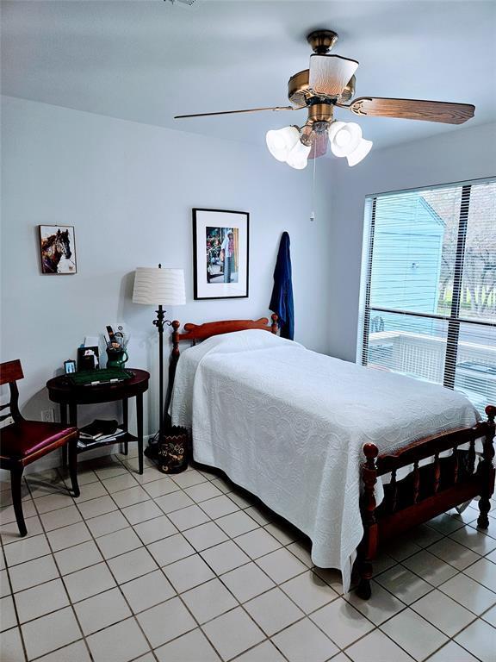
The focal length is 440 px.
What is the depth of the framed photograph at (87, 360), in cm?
307.4
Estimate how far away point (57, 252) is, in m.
2.935
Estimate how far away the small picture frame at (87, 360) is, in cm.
307.4
